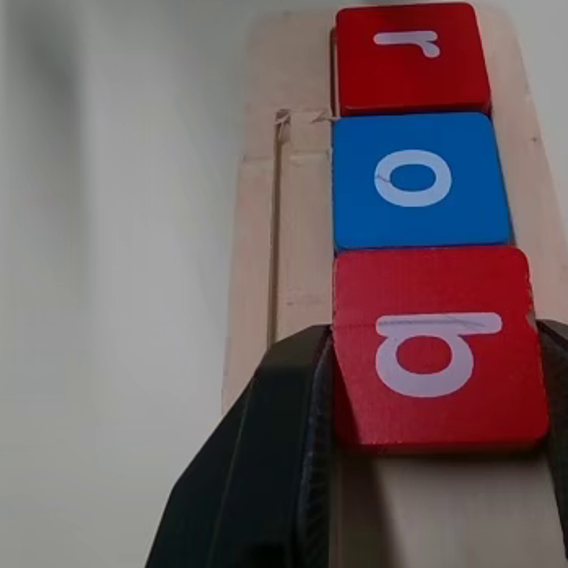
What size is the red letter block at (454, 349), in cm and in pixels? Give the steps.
True size: about 2.9 cm
Endpoints: (336, 351), (538, 348)
Size in pixels = sqrt((538 - 336)^2 + (351 - 348)^2) = 202 px
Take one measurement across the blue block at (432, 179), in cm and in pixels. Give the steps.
True size: about 3.1 cm
Endpoints: (332, 184), (502, 177)
Size in pixels = sqrt((502 - 332)^2 + (184 - 177)^2) = 170 px
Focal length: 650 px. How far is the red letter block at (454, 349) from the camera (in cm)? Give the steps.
Depth = focal length * true size / size in pixels = 650 * 2.9 / 202 = 9.3 cm
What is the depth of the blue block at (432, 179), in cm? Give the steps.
Depth = focal length * true size / size in pixels = 650 * 3.1 / 170 = 11.9 cm
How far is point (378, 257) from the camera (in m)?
0.106
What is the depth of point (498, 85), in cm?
13.9
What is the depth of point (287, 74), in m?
0.138
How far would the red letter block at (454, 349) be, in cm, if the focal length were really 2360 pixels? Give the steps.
Depth = focal length * true size / size in pixels = 2360 * 2.9 / 202 = 33.9 cm
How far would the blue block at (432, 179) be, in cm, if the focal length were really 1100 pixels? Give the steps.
Depth = focal length * true size / size in pixels = 1100 * 3.1 / 170 = 20.1 cm
